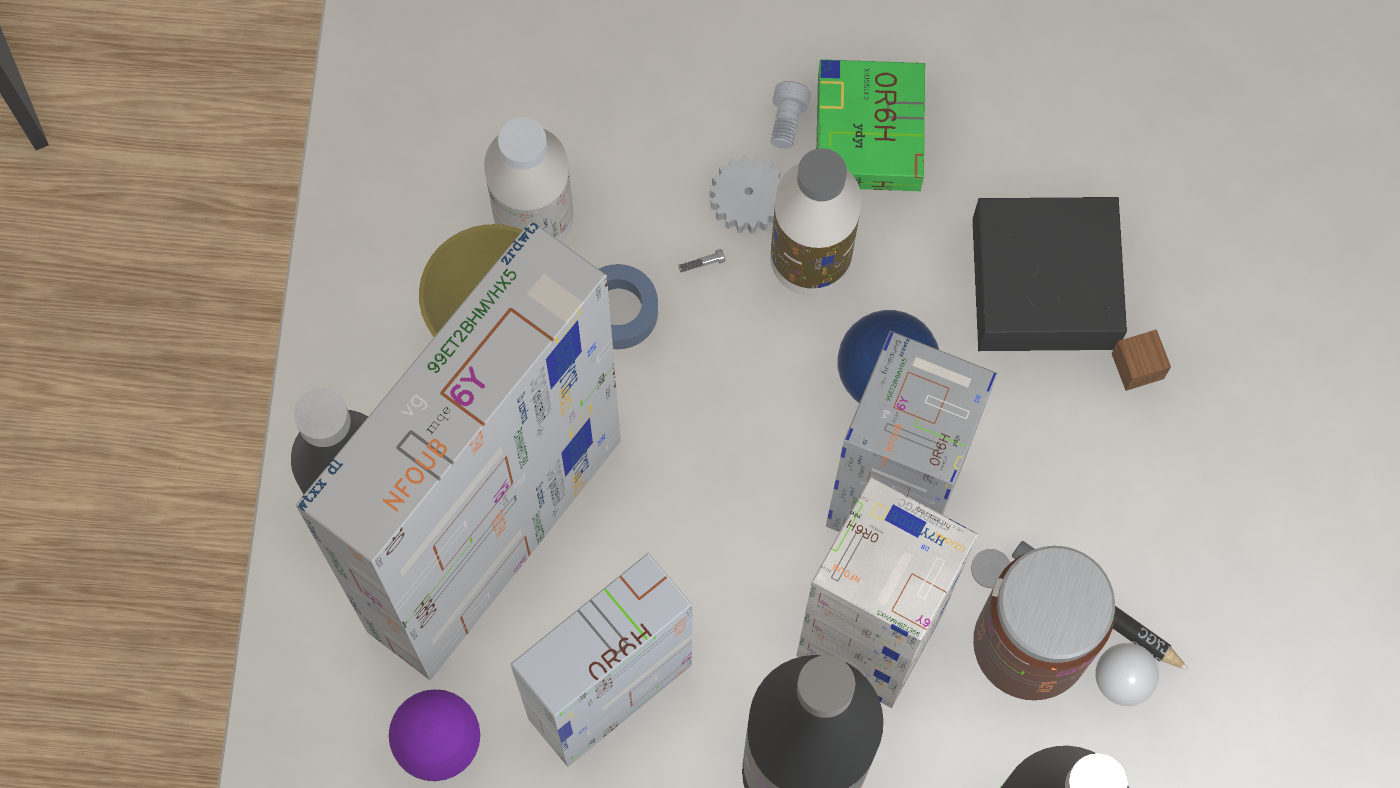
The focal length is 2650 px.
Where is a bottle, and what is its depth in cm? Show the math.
Location: (815, 223)
Opposite edges: (774, 216), (856, 227)
Size in the image = sqrt((856 - 774)^2 + (227 - 216)^2) = 83 px
Physical size ≈ 5.2 cm
Depth = focal length * physical size / size in the image = 2650 * 5.2 / 83 = 166.0 cm
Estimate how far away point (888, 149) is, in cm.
176.6
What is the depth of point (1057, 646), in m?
1.57
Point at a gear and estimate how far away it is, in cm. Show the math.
Location: (736, 190)
Opposite edges: (737, 230), (749, 160)
Size in the image = sqrt((749 - 737)^2 + (230 - 160)^2) = 71 px
Physical size ≈ 4.9 cm
Depth = focal length * physical size / size in the image = 2650 * 4.9 / 71 = 182.9 cm
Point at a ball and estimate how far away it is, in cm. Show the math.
Location: (1127, 674)
Opposite edges: (1095, 674), (1158, 674)
Size in the image = 1158 - 1095 = 63 px
Physical size ≈ 3.9 cm
Depth = focal length * physical size / size in the image = 2650 * 3.9 / 63 = 164.0 cm
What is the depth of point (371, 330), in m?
1.76
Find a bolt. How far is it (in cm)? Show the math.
Location: (788, 111)
Opposite edges: (781, 147), (794, 82)
Size in the image = sqrt((794 - 781)^2 + (147 - 82)^2) = 66 px
Physical size ≈ 4.5 cm
Depth = focal length * physical size / size in the image = 2650 * 4.5 / 66 = 180.7 cm
